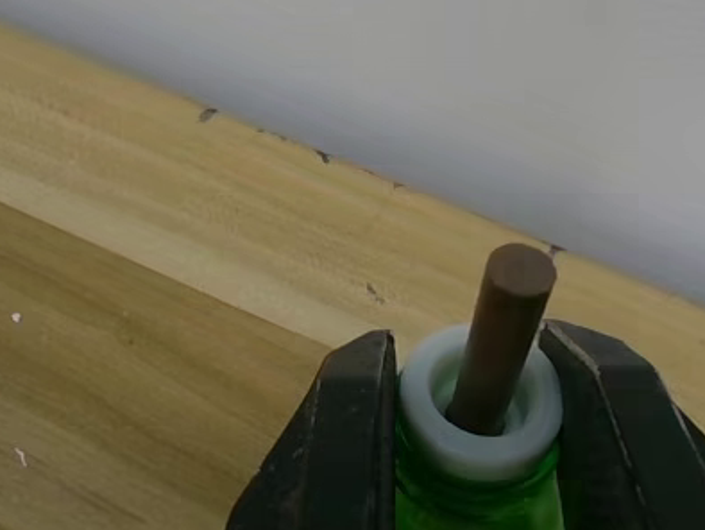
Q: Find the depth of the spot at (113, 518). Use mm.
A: Approx. 134 millimetres
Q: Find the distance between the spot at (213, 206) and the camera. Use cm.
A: Approx. 18.3 centimetres
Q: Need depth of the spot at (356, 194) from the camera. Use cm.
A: Approx. 19.1 centimetres
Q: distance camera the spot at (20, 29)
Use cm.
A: Approx. 22.6 centimetres
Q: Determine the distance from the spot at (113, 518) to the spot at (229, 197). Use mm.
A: Approx. 84 millimetres
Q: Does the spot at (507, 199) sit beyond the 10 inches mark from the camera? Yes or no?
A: No
